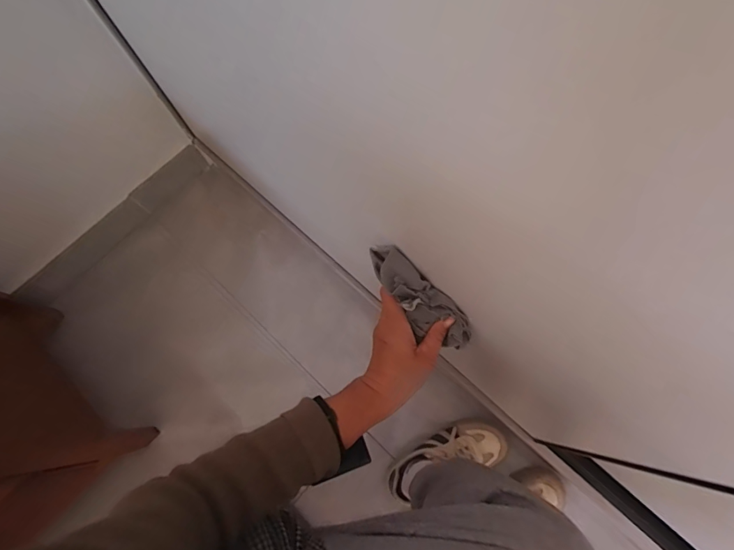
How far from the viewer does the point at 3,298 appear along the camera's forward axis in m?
0.810

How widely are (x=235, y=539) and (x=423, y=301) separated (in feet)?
0.942

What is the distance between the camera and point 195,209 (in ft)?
3.274

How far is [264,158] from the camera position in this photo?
2.856 ft

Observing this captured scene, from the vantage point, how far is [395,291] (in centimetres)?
43.6

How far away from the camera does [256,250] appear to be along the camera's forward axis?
3.201ft

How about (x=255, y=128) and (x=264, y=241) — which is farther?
(x=264, y=241)

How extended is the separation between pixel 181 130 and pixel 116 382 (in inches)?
22.18

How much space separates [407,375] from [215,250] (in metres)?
0.676

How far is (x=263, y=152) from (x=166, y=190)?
290 millimetres

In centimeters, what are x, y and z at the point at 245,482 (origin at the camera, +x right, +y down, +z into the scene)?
(-11.3, 19.4, 39.0)

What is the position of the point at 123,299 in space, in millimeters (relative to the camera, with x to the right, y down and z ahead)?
(-543, 54, 929)

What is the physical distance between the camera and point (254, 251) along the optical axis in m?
0.976

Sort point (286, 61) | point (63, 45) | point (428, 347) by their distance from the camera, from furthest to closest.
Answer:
point (286, 61)
point (63, 45)
point (428, 347)

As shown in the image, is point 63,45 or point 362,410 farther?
point 63,45

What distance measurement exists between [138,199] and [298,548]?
83.7 centimetres

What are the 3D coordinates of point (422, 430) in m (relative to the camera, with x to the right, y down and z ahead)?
(0.110, 0.308, 0.828)

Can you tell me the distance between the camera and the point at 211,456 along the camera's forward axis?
39.3 centimetres

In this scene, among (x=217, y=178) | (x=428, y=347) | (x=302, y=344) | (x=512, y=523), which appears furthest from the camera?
(x=217, y=178)

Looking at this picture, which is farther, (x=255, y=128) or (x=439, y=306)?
(x=255, y=128)

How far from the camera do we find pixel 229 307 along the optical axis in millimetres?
949

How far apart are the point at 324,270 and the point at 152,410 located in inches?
18.59

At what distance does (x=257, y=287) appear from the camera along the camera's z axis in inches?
37.78
